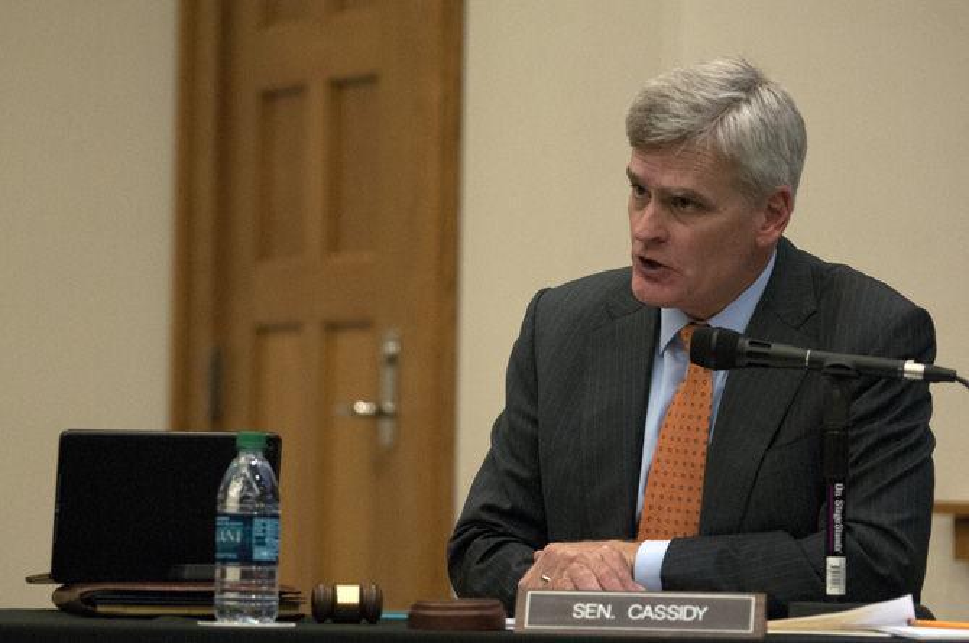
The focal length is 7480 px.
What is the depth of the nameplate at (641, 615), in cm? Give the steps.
Edge pixels: (516, 611), (766, 616)
Actual size across the line of sight ~ 25.5 cm
Size in the image = sqrt((766 - 516)**2 + (616 - 611)**2) = 250 px
Depth = focal length * actual size / size in the image = 7480 * 25.5 / 250 = 763.0 cm
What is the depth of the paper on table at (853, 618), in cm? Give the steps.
Edge pixels: (770, 633), (915, 606)
Actual size across the line of sight ~ 15.2 cm
Size in the image = sqrt((915 - 770)**2 + (633 - 606)**2) = 147 px
Depth = focal length * actual size / size in the image = 7480 * 15.2 / 147 = 773.4 cm
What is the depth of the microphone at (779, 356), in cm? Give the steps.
Edge pixels: (691, 338), (968, 386)
Actual size across the line of sight ~ 29.6 cm
Size in the image = sqrt((968 - 691)**2 + (386 - 338)**2) = 281 px
Depth = focal length * actual size / size in the image = 7480 * 29.6 / 281 = 787.9 cm
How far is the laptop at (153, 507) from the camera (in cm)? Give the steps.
Edge pixels: (56, 453), (236, 452)
Actual size across the line of sight ~ 19.1 cm
Size in the image = sqrt((236 - 56)**2 + (453 - 452)**2) = 180 px
Depth = focal length * actual size / size in the image = 7480 * 19.1 / 180 = 793.7 cm
